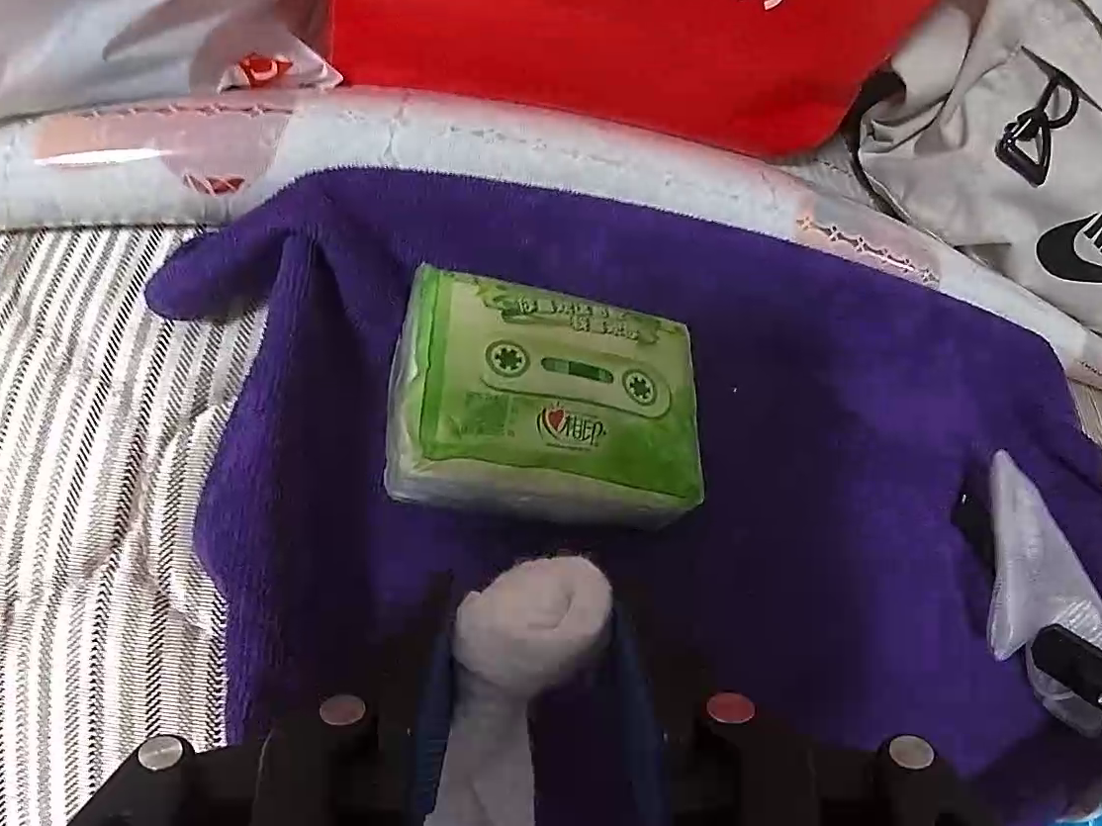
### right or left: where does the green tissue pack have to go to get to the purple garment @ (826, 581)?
right

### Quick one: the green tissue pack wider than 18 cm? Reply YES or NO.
NO

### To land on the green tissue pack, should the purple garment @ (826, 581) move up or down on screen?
up

